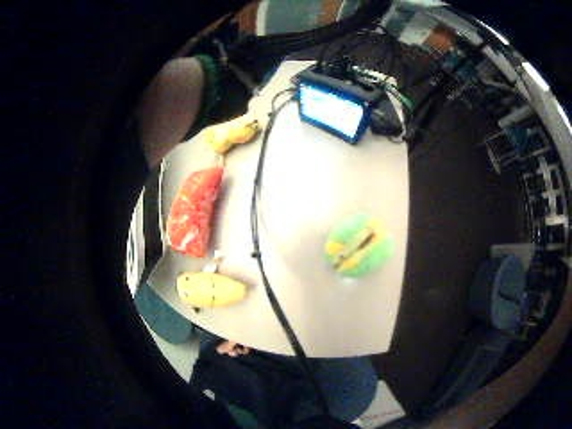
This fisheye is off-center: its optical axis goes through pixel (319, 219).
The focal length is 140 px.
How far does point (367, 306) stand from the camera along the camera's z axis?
7.81 inches

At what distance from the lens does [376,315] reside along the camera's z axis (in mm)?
196

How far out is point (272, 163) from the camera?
23.0 centimetres

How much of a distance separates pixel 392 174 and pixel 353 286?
0.210 meters

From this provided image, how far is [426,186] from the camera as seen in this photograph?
9.33 inches

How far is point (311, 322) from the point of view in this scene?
0.195 meters

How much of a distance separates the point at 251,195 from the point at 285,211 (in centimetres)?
7.3

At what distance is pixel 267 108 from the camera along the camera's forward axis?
248mm

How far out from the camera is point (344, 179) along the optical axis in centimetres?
22.1

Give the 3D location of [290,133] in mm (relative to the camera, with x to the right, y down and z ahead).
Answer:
(-59, -173, 239)

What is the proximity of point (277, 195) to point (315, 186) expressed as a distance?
0.065 metres

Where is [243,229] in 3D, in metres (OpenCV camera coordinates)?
(-0.133, 0.018, 0.217)

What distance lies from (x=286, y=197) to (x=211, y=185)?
0.131m

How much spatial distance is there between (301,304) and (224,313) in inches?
6.73

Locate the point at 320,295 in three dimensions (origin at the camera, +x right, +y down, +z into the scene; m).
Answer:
(0.002, 0.125, 0.203)

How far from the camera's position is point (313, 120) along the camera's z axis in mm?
222

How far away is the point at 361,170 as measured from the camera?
0.223 m

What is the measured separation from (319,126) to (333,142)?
45 mm
